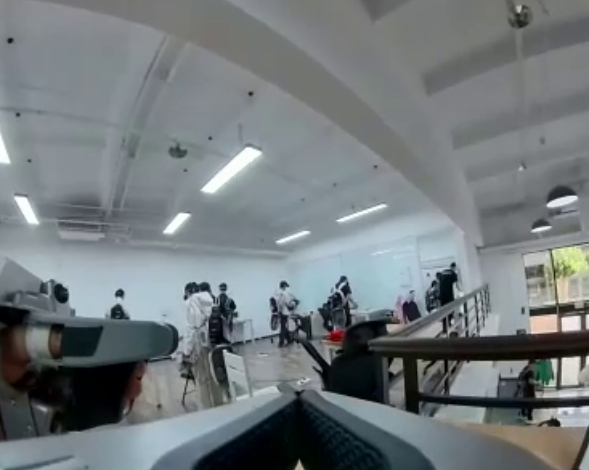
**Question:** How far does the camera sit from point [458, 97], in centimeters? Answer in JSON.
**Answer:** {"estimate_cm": 287.9}

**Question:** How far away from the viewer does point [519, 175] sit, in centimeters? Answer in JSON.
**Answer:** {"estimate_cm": 435.4}

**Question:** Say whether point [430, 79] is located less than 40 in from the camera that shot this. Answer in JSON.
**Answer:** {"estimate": false}

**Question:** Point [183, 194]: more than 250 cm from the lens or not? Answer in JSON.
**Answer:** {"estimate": true}

